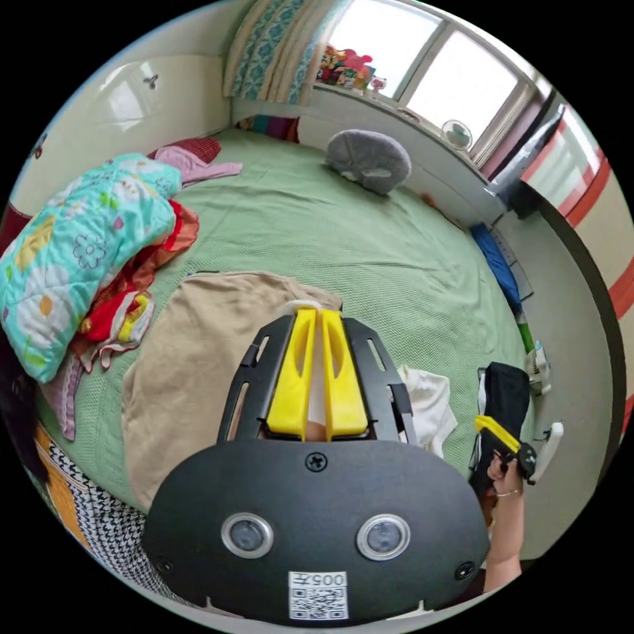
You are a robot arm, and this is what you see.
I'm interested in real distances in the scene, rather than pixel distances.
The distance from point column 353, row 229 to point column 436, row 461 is 76.0 cm.
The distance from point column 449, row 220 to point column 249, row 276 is 180.6 cm.
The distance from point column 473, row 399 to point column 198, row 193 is 129.6 cm.
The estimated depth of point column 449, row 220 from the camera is 126.7 cm.
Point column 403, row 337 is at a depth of 50.4 cm.
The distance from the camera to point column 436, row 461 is 4.4 cm.
